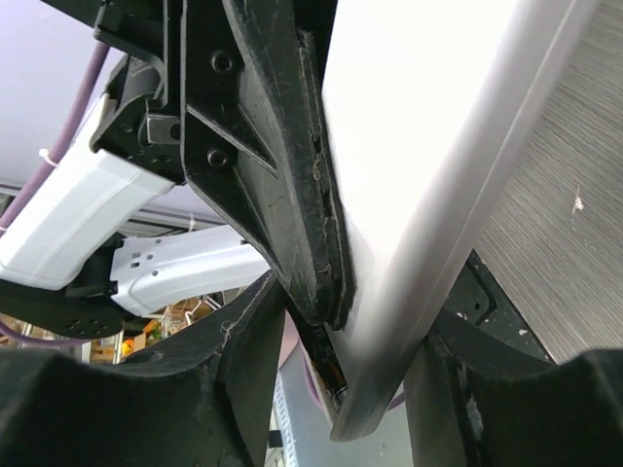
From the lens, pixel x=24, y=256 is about 12.9 inches away.
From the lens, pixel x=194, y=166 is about 5.5 inches away.
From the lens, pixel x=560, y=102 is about 13.6 inches away.
